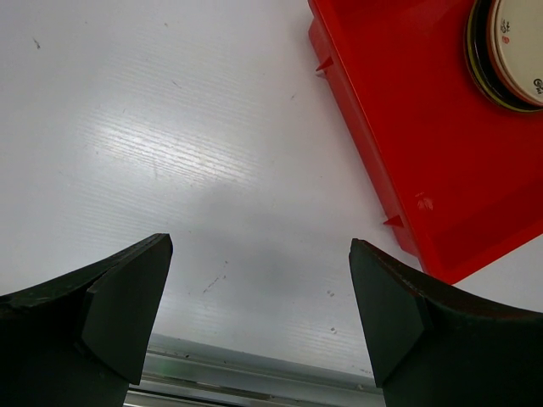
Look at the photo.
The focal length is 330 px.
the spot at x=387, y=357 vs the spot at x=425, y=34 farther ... spot at x=425, y=34
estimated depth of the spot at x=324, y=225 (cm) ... 35
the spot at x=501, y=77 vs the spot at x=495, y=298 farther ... spot at x=495, y=298
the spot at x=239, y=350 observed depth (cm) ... 35
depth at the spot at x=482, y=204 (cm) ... 37
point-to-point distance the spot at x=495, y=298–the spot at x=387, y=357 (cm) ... 38
